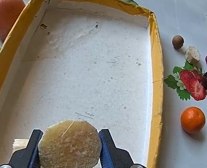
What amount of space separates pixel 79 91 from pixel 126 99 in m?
0.06

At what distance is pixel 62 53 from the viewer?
0.25 m

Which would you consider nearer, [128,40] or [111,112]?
[111,112]

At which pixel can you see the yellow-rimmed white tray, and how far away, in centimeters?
(158, 59), 23.4 centimeters

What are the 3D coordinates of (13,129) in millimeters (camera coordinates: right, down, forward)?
(-104, 54, 191)

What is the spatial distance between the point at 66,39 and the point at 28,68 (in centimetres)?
7.3

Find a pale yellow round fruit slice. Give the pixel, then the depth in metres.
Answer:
(69,147), 0.096 metres

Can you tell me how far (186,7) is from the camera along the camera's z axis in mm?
343

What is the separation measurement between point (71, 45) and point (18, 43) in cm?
7.8

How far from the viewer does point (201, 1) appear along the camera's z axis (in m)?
0.37

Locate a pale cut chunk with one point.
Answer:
(21, 144)

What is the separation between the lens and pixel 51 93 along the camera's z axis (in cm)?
22.2

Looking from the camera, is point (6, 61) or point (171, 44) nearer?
point (6, 61)

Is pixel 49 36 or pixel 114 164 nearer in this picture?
pixel 114 164

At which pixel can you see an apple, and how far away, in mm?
[4,13], 211 mm

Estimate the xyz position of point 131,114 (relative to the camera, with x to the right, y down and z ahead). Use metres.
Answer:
(0.036, 0.038, 0.227)

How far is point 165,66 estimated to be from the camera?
0.914 ft

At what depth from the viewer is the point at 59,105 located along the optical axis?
0.22 m

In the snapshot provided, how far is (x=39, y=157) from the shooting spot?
0.303 ft

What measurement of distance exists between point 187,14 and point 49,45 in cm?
28.5

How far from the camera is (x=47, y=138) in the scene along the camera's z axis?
0.10m
